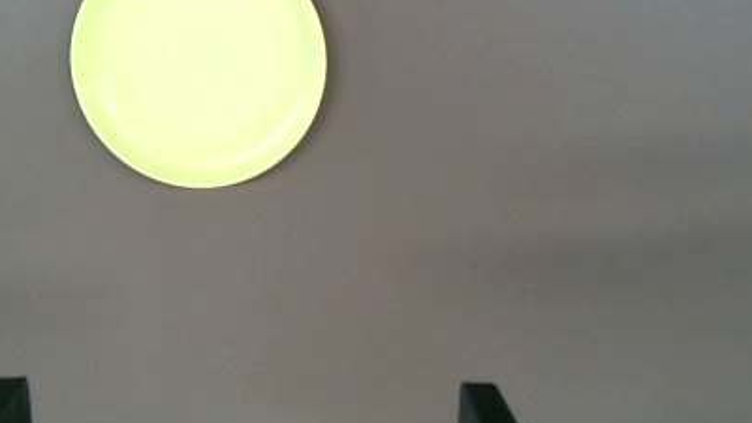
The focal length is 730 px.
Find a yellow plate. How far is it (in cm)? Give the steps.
Location: (198, 59)
Edge pixels: (70, 59), (326, 59)
Span in pixels = 326 - 70 = 256 px
Actual span ≈ 18.5 cm
Distance = focal length * actual span / span in pixels = 730 * 18.5 / 256 = 52.8 cm
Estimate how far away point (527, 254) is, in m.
0.555
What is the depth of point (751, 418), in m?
0.573
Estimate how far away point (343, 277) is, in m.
0.563
